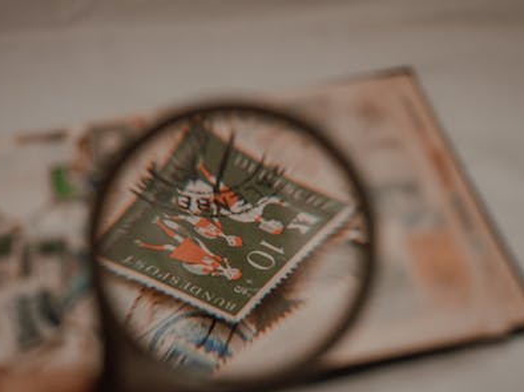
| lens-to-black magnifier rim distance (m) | 0.18 |
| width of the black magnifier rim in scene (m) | 0.07 |
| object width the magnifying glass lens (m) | 0.08 |
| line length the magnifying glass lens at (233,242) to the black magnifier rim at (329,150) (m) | 0.06 |
